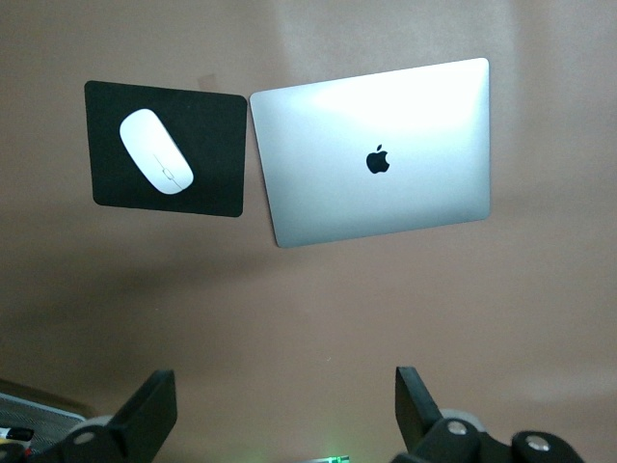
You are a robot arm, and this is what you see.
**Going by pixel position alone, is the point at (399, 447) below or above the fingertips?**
below

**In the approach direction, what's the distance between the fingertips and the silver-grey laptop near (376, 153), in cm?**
34.4

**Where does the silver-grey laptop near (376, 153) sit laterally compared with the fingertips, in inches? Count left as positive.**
-3.8

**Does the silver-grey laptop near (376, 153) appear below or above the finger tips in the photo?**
above

